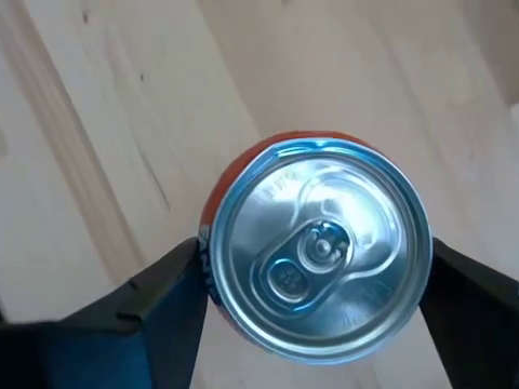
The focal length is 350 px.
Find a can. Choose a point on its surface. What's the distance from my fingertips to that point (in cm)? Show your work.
Where the fingertips would meet: pixel (325, 256), depth ≈ 10.9 cm
Can: pixel (315, 236), depth ≈ 9.1 cm
Ahead = object depth - fingertip depth = 9.1 - 10.9 = -1.8 cm
Right of the fingertips ≈ -0.4 cm
Down from the fingertips ≈ -0.8 cm
Distance = √(ahead² + right² + down²) = √((-1.8)² + (-0.4)² + (-0.8)²) = 2.0 cm
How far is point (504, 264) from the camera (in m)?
0.223
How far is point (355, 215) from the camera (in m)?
0.092
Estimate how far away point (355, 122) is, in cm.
22.1
